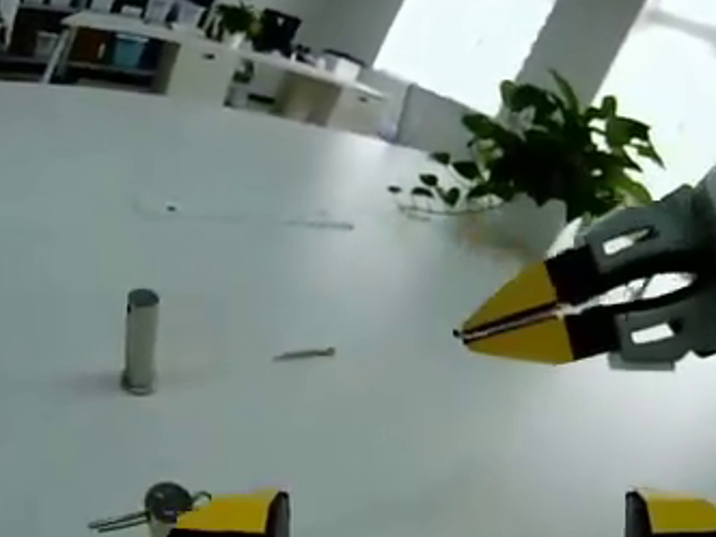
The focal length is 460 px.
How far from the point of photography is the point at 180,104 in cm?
90.6

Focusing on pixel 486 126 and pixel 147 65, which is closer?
pixel 486 126

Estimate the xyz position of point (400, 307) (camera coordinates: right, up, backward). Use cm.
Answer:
(4.4, -4.1, -47.7)

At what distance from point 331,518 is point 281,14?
13.040 ft

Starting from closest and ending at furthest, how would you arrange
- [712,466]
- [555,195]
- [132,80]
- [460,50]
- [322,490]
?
[322,490]
[712,466]
[555,195]
[460,50]
[132,80]

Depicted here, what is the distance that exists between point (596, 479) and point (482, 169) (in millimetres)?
638

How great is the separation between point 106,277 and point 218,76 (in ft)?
8.873

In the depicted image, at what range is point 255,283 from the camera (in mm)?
421

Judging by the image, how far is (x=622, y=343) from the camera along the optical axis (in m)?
0.169

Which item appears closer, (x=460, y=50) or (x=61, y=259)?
(x=61, y=259)

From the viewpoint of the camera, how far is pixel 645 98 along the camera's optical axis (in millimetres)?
2092

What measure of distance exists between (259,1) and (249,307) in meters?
5.476

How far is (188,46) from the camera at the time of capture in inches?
96.70

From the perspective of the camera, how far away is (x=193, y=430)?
252 mm

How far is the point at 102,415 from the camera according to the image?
23.2 centimetres

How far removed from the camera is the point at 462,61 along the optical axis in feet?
10.970

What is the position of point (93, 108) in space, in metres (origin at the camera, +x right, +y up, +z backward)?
(-0.501, 0.292, -0.704)

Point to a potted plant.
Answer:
(557, 147)
